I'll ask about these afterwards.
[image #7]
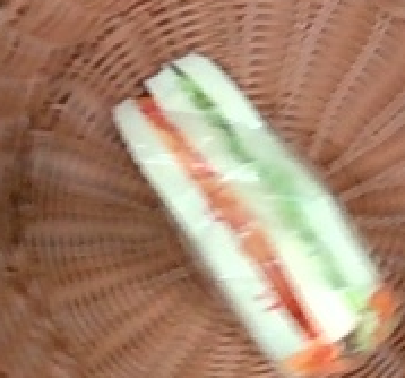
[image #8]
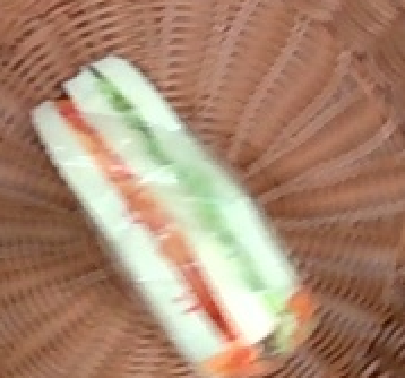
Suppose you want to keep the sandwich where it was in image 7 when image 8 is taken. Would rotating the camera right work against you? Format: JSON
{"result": "yes"}
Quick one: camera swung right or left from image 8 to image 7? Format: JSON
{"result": "left"}
